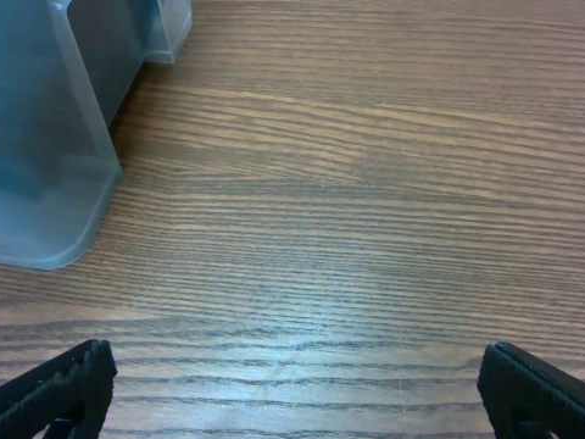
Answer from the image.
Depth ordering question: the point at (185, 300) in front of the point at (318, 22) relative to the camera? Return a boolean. True
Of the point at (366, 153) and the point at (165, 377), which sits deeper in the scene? The point at (366, 153)
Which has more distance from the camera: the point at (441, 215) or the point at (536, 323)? The point at (441, 215)
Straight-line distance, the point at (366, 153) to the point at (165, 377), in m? Approximately 0.171 m
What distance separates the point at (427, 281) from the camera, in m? Approximately 0.207 m
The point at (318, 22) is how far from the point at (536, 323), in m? Approximately 0.271 m
